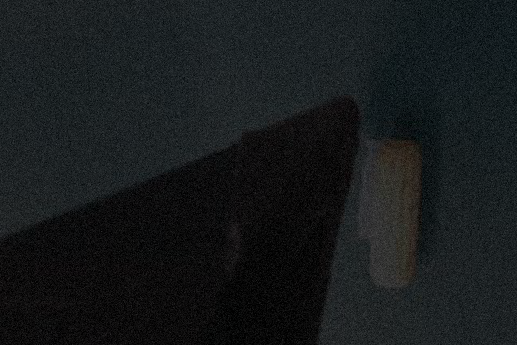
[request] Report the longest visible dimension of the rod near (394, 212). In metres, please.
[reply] 0.023 m
